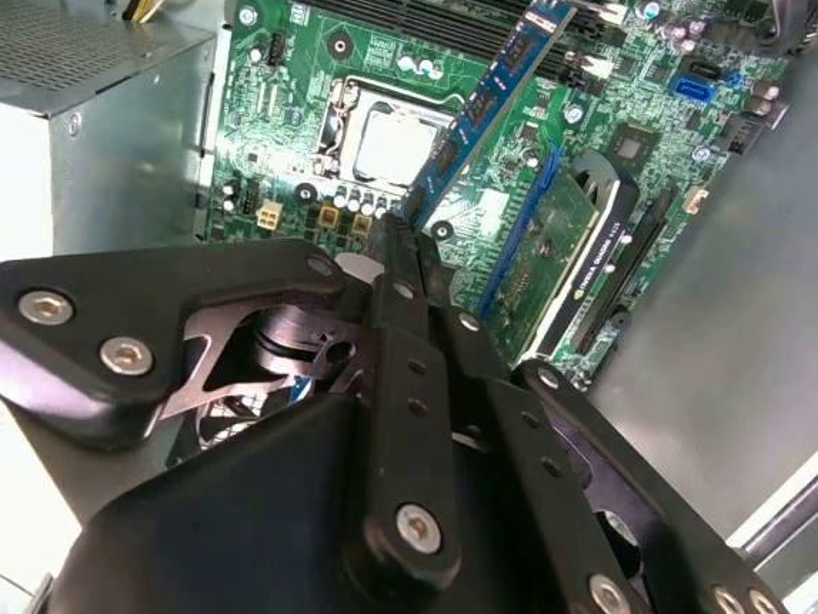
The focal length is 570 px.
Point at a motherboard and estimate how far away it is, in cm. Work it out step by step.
Position in the image: (363, 50)
Edges: (223, 110), (715, 177)
Span in pixels = sqrt((715 - 223)^2 + (177 - 110)^2) = 497 px
Real span: about 24.5 cm
Distance from the camera = focal length * real span / span in pixels = 570 * 24.5 / 497 = 28.1 cm
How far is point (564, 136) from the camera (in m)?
0.273
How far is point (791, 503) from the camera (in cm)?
17.6
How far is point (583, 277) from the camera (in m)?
0.233
